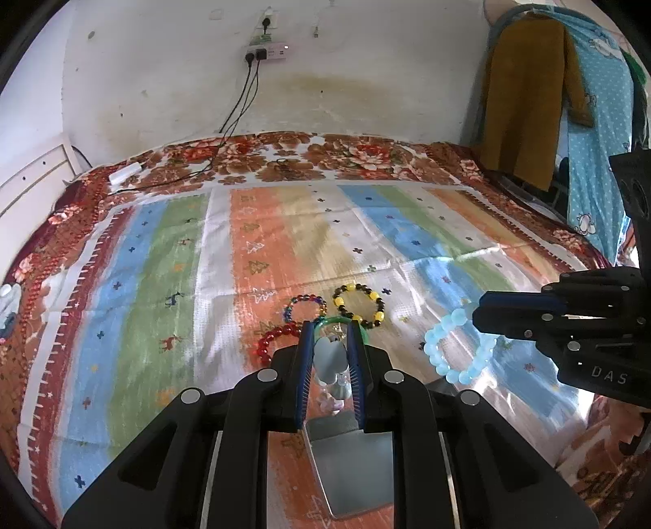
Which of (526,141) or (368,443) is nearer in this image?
(368,443)

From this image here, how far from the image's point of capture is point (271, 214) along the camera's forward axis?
56.2 centimetres

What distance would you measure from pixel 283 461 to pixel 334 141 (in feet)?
3.440

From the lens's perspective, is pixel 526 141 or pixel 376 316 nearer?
pixel 376 316

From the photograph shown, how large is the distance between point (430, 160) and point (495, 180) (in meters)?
0.351

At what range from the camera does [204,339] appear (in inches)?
11.43

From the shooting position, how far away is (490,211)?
79.7cm

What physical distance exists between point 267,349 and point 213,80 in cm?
100.2

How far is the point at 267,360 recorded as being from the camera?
0.917 ft

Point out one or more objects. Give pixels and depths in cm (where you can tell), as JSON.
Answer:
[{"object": "open grey metal tin", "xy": [350, 468], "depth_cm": 18.8}, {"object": "translucent light-blue bead bracelet", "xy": [458, 346]}]

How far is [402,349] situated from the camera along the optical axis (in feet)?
1.035

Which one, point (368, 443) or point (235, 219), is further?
point (235, 219)

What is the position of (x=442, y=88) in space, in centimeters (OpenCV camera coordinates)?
(58.2, -94.0, 95.2)

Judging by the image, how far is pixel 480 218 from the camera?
727mm

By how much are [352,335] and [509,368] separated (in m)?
0.329

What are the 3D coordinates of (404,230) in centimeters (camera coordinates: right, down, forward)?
(17.4, -8.9, 56.4)

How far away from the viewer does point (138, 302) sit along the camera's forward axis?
0.314m

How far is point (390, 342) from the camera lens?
0.325 metres
